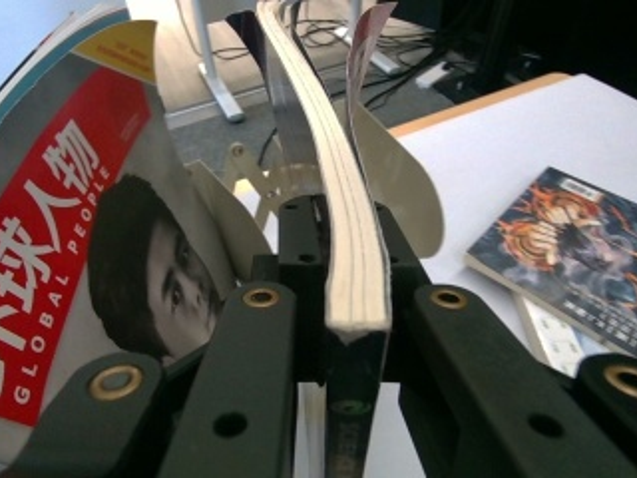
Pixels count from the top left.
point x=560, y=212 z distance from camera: 46.0 cm
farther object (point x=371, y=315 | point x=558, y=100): point x=558, y=100
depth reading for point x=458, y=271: 44.3 cm
